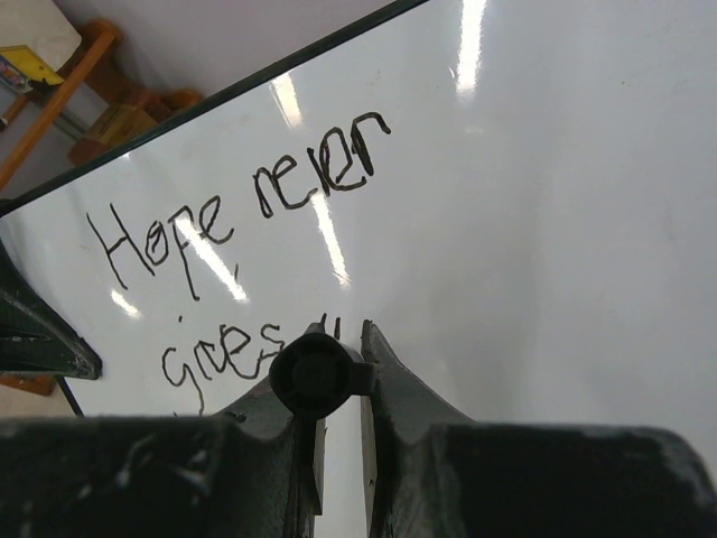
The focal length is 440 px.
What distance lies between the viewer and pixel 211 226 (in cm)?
23.7

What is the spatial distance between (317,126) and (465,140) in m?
0.070

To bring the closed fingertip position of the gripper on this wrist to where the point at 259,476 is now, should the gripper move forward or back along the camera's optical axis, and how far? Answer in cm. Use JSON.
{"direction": "back", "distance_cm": 10.1}

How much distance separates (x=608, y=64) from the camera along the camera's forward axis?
0.175 metres

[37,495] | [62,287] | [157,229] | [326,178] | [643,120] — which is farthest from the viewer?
[62,287]

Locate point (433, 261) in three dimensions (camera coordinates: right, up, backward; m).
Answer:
(0.036, 0.005, -0.210)

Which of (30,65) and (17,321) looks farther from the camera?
(30,65)

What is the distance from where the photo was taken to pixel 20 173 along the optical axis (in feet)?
2.186

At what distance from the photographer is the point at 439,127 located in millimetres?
196

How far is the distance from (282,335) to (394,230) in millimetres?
86

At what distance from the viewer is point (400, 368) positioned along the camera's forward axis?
107mm

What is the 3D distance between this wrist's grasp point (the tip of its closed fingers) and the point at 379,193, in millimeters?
85

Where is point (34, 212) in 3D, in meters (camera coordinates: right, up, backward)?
(-0.195, 0.036, -0.260)

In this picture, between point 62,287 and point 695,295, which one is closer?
point 695,295

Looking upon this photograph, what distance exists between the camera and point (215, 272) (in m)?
0.243

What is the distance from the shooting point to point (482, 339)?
0.697 feet

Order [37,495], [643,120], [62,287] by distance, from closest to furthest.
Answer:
1. [37,495]
2. [643,120]
3. [62,287]

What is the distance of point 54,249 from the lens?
0.866ft

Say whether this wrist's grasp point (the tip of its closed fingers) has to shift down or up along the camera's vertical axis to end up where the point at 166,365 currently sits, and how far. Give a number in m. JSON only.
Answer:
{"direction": "down", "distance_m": 0.037}

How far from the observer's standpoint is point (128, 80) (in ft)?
2.384

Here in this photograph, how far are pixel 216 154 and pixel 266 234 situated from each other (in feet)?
0.158

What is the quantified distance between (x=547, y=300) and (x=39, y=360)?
0.992 feet

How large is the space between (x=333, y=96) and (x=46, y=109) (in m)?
0.537

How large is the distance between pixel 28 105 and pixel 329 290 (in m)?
0.664

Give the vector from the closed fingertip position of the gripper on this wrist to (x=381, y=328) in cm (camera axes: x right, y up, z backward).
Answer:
(1.6, -0.9, -7.5)

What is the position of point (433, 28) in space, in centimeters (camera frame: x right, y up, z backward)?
(3.2, 10.5, -18.7)
